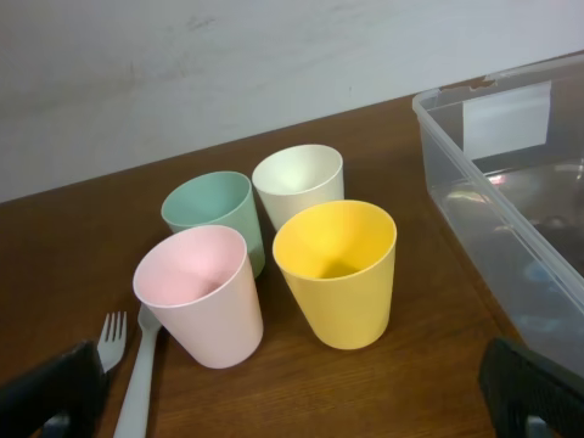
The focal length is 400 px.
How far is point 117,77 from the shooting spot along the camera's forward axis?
564 millimetres

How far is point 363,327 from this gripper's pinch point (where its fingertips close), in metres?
0.18

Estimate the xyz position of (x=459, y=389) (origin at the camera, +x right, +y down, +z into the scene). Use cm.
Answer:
(10.2, 10.5, 23.9)

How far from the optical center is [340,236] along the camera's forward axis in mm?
288

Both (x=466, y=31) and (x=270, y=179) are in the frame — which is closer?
(x=270, y=179)

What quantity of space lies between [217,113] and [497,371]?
1.875 ft

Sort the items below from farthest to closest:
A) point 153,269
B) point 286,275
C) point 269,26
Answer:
point 269,26
point 153,269
point 286,275

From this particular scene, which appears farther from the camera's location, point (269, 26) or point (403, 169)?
point (269, 26)

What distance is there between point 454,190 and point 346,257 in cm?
10.8

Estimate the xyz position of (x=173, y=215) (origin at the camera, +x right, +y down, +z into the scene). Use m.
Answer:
(-0.103, -0.003, 0.346)

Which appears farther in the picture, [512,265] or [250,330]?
[250,330]

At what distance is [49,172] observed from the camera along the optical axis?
2.062ft

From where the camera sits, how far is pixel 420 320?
285 millimetres

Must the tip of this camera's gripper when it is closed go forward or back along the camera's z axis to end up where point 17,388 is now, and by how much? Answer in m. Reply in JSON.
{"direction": "back", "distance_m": 0.026}

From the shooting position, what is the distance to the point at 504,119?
36.4 cm

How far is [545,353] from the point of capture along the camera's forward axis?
0.24 meters

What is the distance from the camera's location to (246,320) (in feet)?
0.90

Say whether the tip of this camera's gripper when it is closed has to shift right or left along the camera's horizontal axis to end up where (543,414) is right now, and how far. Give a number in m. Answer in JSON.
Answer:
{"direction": "right", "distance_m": 0.047}

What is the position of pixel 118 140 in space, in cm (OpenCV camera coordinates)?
(-26.7, -12.1, 61.2)

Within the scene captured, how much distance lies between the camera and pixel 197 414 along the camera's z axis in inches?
10.50

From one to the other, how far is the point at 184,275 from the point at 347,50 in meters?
0.43

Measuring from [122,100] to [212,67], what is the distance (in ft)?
0.47

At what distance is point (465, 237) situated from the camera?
322 mm

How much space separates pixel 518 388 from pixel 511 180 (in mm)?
360

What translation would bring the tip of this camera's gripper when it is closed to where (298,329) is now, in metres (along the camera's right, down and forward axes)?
(0.005, 0.051, 0.209)

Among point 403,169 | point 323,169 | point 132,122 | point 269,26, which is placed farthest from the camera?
point 132,122

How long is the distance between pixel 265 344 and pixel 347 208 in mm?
121
